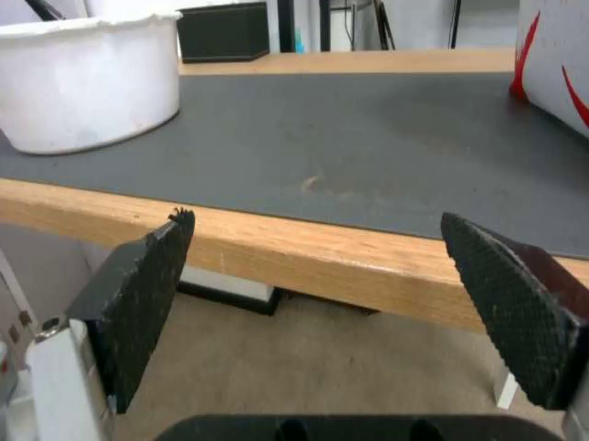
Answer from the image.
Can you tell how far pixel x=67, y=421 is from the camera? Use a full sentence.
From the viewpoint of this photo, pixel x=67, y=421 is 0.060 metres away.
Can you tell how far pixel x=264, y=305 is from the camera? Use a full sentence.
From the viewpoint of this photo, pixel x=264, y=305 is 1.214 metres away.
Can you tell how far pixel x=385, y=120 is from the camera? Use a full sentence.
From the viewpoint of this photo, pixel x=385, y=120 is 0.337 metres away.
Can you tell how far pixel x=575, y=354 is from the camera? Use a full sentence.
From the viewpoint of this photo, pixel x=575, y=354 is 0.068 metres away.
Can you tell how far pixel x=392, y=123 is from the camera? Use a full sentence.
From the viewpoint of this photo, pixel x=392, y=123 is 0.328 metres away.
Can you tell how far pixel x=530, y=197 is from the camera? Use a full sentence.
From the viewpoint of this photo, pixel x=530, y=197 is 0.203 metres away.
